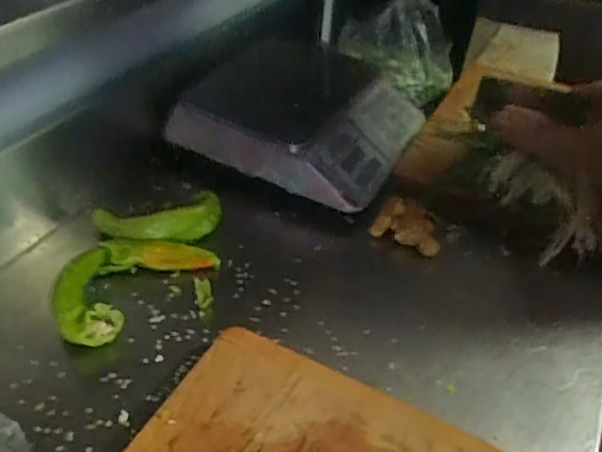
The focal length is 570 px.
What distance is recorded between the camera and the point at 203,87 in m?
0.824

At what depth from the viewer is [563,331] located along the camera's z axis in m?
0.761

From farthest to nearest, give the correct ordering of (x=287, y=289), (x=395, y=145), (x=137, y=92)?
(x=395, y=145), (x=137, y=92), (x=287, y=289)

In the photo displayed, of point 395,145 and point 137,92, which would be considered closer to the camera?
point 137,92

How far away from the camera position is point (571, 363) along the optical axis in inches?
27.24

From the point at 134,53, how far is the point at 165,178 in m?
0.236

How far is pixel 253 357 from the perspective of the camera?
1.990 feet

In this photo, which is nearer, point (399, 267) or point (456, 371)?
point (456, 371)

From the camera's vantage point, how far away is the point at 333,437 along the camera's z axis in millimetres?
556

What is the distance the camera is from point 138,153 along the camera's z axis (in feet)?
3.253

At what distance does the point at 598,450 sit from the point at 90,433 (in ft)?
1.721

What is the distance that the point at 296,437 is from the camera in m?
0.553

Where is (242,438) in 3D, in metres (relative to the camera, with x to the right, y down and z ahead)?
(-0.057, 0.206, 0.552)

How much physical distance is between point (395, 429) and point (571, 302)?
42.5cm

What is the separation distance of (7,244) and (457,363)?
0.699 metres

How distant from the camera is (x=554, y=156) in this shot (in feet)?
3.080

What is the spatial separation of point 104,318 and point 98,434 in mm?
130

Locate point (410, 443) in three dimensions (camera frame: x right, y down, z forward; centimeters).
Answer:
(10.3, 20.6, 54.7)

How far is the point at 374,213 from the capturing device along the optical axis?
2.817ft

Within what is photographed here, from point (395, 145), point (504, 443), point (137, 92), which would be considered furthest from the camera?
point (395, 145)

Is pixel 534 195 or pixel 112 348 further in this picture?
pixel 534 195

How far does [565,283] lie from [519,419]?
10.60 inches

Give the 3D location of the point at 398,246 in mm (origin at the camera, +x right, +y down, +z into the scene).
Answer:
(142, 30, 841)
